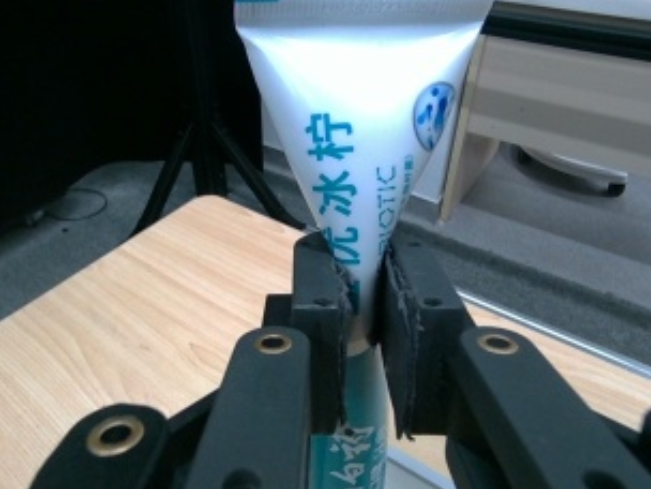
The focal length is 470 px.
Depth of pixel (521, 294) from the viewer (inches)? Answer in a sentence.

Along the camera's viewing axis, pixel (521, 294) is 50.9 inches out.

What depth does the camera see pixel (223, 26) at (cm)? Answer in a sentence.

From where the picture was taken, pixel (223, 26) is about 131.6 centimeters away.

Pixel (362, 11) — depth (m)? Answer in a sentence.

The camera is separated from pixel (362, 11) by 0.077 meters.

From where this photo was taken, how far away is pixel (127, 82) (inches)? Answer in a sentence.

Measured from the camera, pixel (127, 82) is 58.8 inches away.

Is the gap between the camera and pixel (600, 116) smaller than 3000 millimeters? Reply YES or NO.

YES.

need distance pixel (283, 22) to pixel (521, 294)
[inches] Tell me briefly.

Straight-line distance, pixel (283, 22) to pixel (521, 294): 52.9 inches.

